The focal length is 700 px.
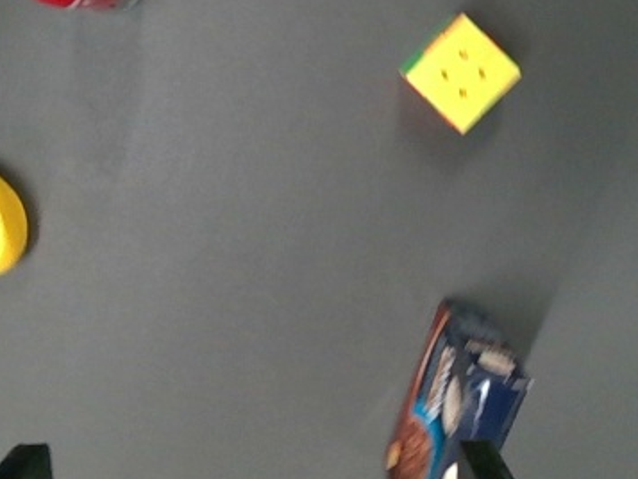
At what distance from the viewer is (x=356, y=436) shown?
548 millimetres

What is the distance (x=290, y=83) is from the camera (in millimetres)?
478

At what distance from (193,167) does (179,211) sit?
1.37 inches

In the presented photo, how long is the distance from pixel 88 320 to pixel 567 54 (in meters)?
0.39

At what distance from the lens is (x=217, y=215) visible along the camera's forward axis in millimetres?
503

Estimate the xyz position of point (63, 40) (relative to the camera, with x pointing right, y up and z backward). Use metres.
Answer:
(-0.176, 0.137, -0.466)

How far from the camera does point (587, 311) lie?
1.694 ft

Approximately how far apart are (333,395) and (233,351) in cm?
8.5

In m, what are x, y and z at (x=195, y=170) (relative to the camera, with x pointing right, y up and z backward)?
(-0.089, 0.049, -0.494)

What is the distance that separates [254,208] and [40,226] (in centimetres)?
15.8

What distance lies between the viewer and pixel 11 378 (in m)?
0.53

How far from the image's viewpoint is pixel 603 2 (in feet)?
1.52

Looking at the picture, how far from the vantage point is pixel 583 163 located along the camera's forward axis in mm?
491

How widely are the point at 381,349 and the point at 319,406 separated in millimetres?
67

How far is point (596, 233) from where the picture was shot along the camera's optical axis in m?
0.50

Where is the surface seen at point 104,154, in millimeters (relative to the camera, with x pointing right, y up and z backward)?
(-153, 61, -488)

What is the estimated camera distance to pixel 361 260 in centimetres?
51.4

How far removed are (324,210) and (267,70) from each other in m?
0.11
